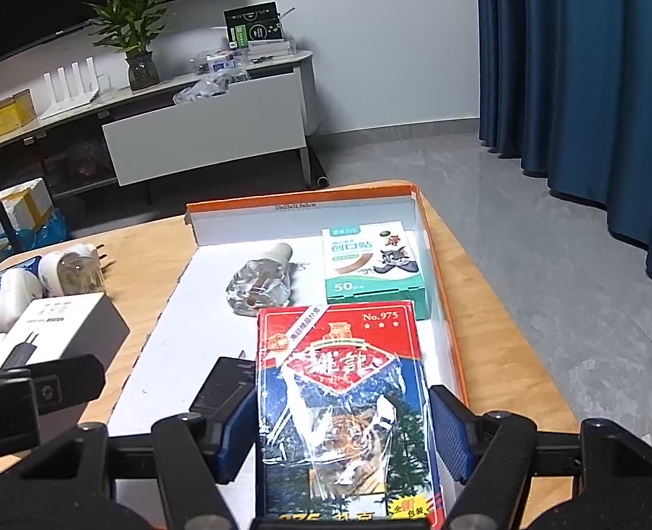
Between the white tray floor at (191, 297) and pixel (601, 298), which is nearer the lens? The white tray floor at (191, 297).
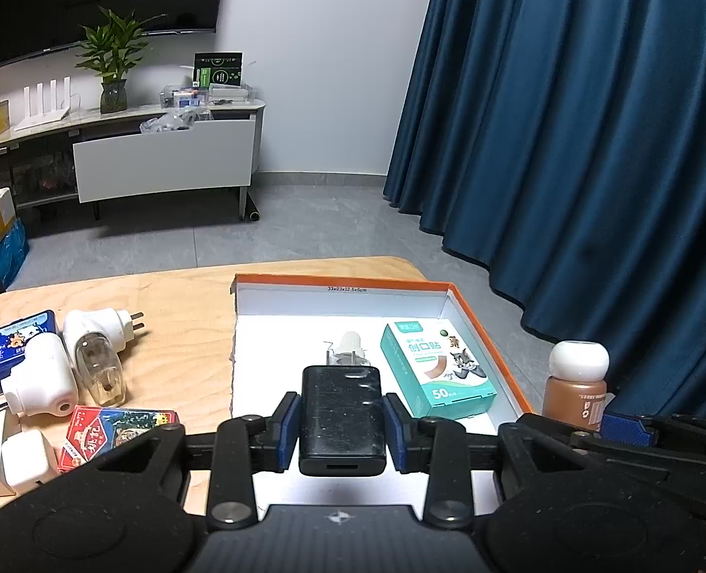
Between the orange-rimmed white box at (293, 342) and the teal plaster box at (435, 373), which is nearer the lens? The teal plaster box.
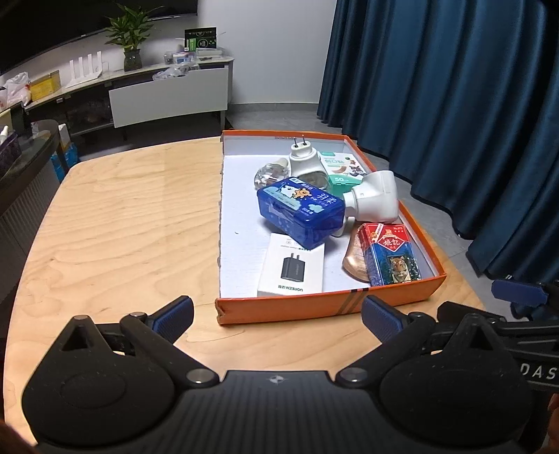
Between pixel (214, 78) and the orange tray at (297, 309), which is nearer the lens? The orange tray at (297, 309).
